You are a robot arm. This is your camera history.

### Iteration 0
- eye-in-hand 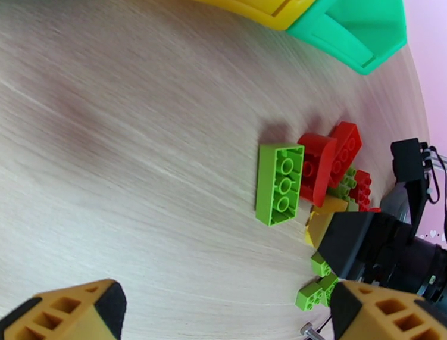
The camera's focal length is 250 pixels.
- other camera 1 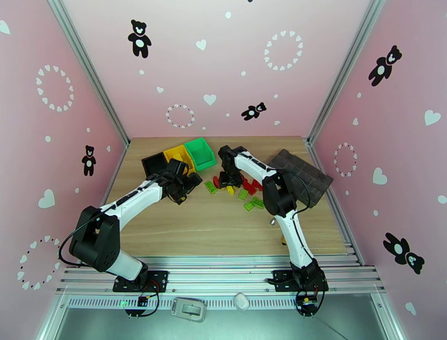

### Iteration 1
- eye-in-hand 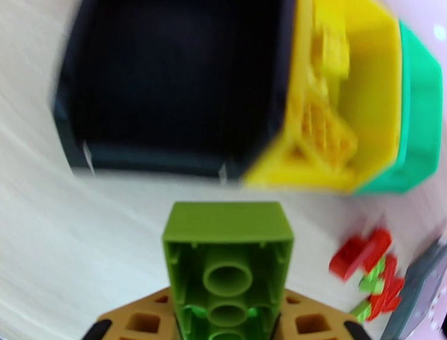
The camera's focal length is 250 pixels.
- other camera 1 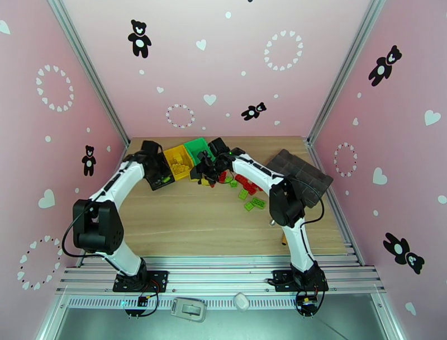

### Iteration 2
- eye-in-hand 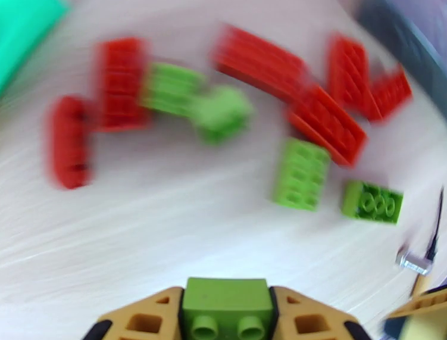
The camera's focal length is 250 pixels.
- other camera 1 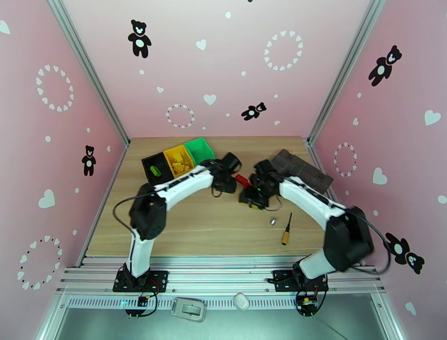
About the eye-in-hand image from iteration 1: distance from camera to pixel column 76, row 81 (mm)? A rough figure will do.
101

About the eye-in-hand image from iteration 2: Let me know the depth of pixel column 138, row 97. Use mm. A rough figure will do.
149

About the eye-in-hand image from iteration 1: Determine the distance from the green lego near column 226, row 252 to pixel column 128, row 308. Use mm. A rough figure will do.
40

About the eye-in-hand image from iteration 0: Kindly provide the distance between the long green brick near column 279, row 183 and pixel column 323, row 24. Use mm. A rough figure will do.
127

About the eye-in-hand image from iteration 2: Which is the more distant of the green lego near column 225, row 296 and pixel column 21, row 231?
pixel column 21, row 231

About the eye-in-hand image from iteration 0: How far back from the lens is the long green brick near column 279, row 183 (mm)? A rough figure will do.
191

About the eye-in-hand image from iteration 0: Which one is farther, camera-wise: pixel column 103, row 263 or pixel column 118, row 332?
pixel column 103, row 263

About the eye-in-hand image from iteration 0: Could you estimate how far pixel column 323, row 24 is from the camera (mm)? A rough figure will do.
145

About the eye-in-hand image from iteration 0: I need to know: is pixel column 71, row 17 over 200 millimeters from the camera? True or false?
False.

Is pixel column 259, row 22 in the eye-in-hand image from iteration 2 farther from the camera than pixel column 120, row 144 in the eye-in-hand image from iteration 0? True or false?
True.

